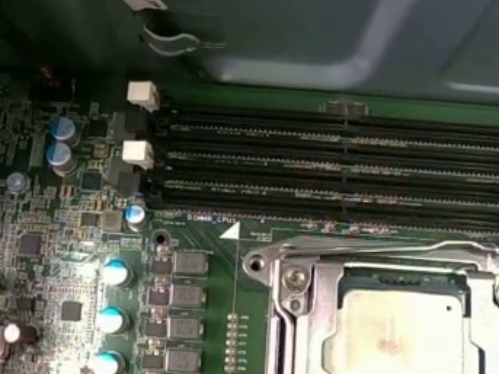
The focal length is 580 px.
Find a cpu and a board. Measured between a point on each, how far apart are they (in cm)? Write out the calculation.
Cpu: at (400, 360), depth ≈ 17.8 cm
Board: at (64, 269), depth ≈ 18.8 cm
Gap in the image plane ≈ 11.1 cm
Depth gap = 18.8 − 17.8 = 1.0 cm
Total distance = √(gap in the image plane² + depth gap²) = √(11.1² + 1.0²) = 11.1 cm
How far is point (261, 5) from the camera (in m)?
0.166
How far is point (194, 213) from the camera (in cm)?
19.3
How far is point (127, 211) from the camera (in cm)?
18.4
